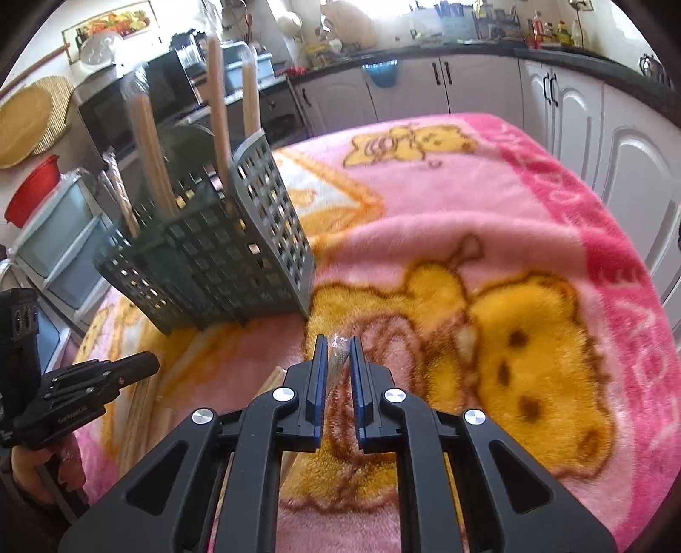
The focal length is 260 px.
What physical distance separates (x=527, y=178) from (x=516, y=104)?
118.7 cm

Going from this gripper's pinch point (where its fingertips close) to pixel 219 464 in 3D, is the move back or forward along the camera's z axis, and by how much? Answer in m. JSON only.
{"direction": "back", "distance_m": 0.077}

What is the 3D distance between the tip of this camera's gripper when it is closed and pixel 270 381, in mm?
63

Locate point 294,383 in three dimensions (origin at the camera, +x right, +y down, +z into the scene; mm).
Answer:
(-15, 36, 86)

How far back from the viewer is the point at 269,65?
1.068 m

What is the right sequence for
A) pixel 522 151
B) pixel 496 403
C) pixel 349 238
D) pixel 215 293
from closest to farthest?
pixel 496 403
pixel 215 293
pixel 349 238
pixel 522 151

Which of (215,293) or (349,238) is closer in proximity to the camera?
(215,293)

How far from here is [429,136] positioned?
0.363 meters

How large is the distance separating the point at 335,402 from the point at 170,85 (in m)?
1.004

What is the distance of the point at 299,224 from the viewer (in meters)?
0.208

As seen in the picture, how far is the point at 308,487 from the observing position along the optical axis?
0.108 m

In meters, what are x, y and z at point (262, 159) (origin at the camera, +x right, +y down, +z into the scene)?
(-0.049, -0.079, 0.153)

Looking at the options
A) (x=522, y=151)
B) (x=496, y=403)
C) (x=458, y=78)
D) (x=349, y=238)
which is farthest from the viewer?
(x=458, y=78)

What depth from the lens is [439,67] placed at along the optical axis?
34.63 inches

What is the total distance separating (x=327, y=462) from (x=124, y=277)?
21.5 centimetres

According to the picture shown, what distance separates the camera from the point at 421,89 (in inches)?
39.82

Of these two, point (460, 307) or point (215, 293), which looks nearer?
point (460, 307)

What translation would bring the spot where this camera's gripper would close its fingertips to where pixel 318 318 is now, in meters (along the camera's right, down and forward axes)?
(-0.015, -0.009, 0.058)

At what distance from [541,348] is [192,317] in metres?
0.266

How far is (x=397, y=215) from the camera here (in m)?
0.240

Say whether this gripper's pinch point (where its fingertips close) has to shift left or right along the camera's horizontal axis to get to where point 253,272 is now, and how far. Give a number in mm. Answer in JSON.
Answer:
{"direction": "left", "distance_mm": 56}

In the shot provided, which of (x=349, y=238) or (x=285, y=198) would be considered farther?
(x=349, y=238)

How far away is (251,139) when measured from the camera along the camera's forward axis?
0.139 metres

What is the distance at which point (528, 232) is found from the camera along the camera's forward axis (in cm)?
15.9

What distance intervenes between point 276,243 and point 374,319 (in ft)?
0.266

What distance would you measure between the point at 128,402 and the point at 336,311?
239 millimetres

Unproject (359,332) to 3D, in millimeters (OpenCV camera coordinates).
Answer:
(14, 34, 170)
